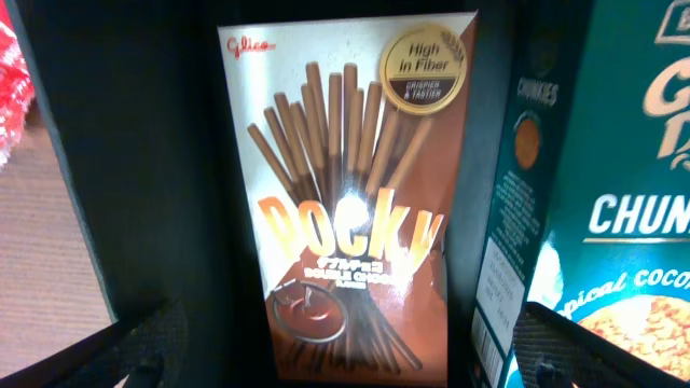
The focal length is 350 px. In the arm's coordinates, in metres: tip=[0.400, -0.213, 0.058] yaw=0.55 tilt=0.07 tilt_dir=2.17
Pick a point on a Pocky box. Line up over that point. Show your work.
Pocky box: at (348, 87)
Where the gripper would land: (346, 248)
Gap right in the image ~ 0.001 m
Gap up in the image ~ 0.057 m
Image right, in the arm's axes = (cos(yaw), sin(yaw)) = (cos(0.55), sin(0.55)) = (0.853, 0.523)
Image up, in the arm's axes = (-sin(yaw), cos(yaw)) = (-0.523, 0.853)
Move = gap right * image right + gap up * image up = 0.001 * (0.853, 0.523) + 0.057 * (-0.523, 0.853) = (-0.029, 0.049) m
New position = tip + move = (0.400, -0.213) + (-0.029, 0.049) = (0.371, -0.164) m
Length of the move = sqrt((-0.029)**2 + 0.049**2) = 0.057 m
Lined up already (within 0.02 m)? 0.057 >= 0.02, so no
